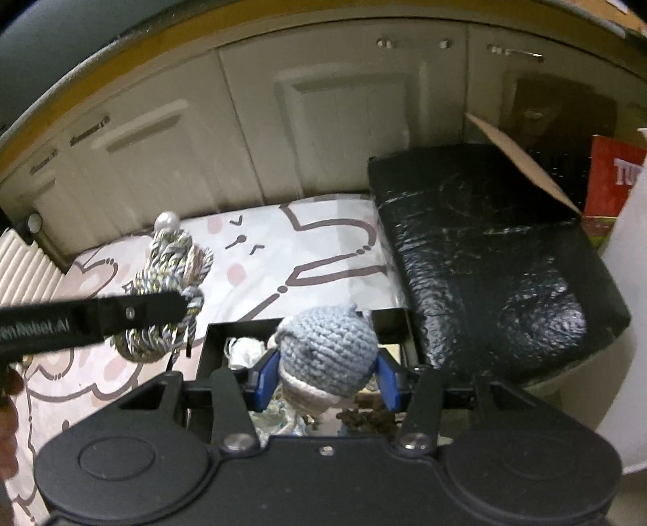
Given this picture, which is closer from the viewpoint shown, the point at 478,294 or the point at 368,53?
the point at 478,294

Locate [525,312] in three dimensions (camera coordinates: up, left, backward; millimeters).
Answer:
(-25, -178, -237)

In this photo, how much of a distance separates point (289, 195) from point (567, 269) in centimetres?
43.7

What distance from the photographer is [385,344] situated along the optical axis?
1.004 feet

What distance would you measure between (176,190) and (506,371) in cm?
55.8

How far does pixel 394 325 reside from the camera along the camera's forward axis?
0.970ft

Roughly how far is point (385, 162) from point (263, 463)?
0.43 metres

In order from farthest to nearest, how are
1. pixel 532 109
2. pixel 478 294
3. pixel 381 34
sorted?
pixel 532 109 → pixel 381 34 → pixel 478 294

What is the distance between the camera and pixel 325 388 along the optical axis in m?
0.12

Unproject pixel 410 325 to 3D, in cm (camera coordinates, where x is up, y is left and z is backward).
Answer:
(-3.7, -7.2, -26.9)

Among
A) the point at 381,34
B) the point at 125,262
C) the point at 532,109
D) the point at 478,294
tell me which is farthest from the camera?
the point at 125,262

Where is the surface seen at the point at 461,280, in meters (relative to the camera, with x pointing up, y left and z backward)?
(0.005, -0.123, -0.270)

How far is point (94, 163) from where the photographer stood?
399 mm

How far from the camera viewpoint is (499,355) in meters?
0.22

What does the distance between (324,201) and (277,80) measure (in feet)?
0.71

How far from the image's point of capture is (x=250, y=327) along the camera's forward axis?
0.29m

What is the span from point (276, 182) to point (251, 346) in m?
0.31

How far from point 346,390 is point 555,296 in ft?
0.80

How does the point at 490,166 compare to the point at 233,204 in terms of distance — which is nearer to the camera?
the point at 490,166

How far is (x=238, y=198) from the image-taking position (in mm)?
505

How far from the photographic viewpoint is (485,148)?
393 millimetres

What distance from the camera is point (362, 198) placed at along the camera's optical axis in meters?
0.49
